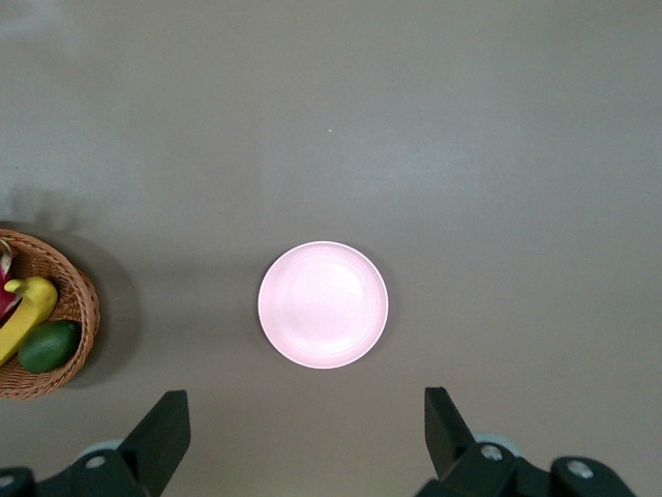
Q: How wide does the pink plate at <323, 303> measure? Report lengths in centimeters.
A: 20
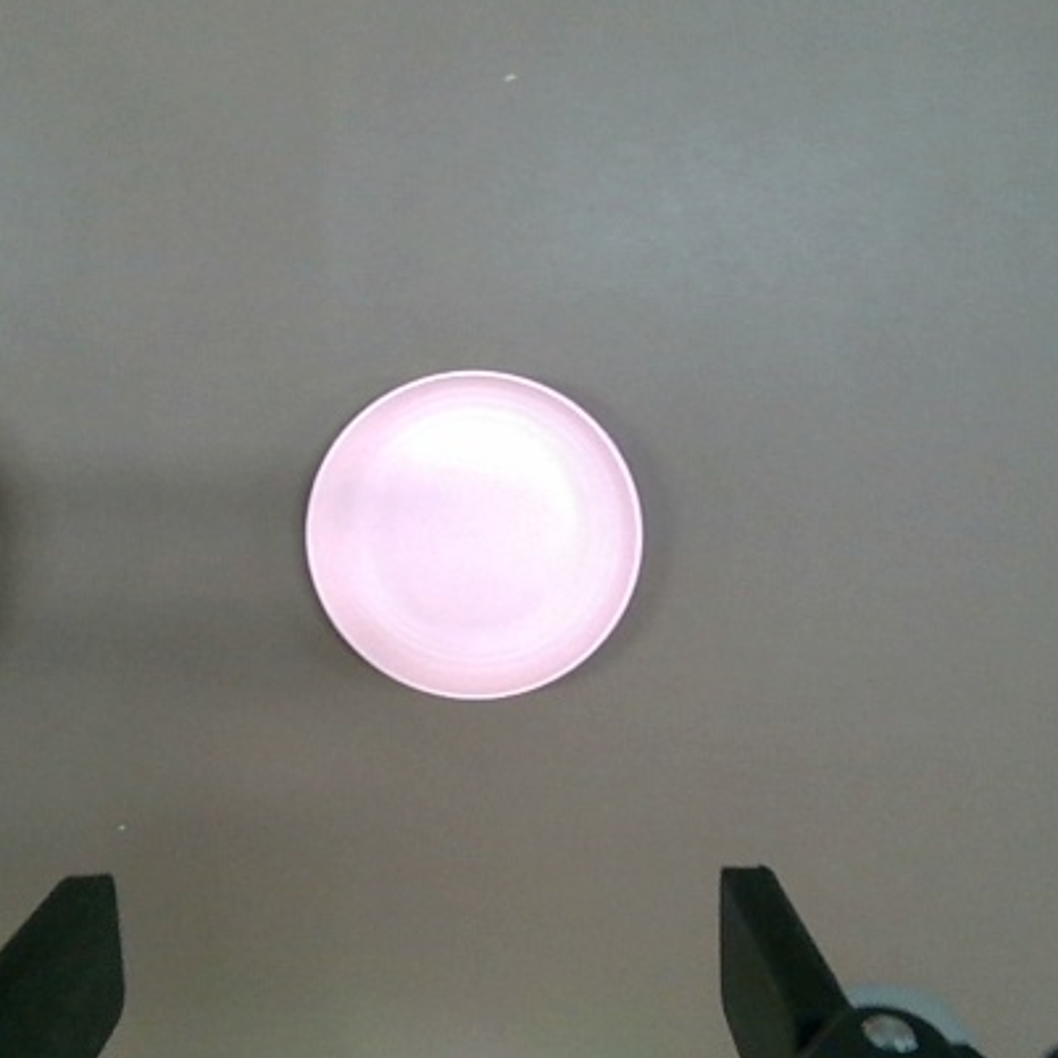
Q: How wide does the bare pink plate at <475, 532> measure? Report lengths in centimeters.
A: 20
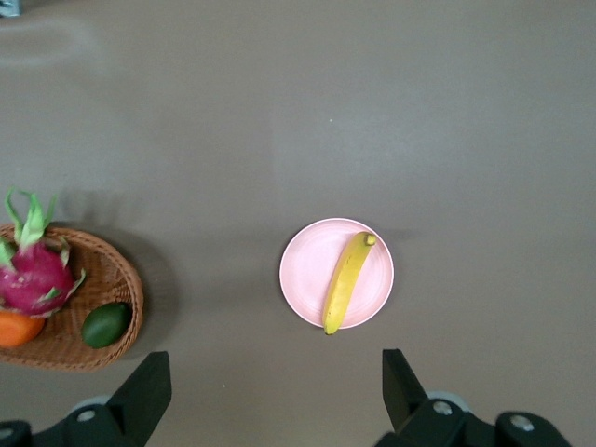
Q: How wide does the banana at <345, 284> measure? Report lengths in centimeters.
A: 4
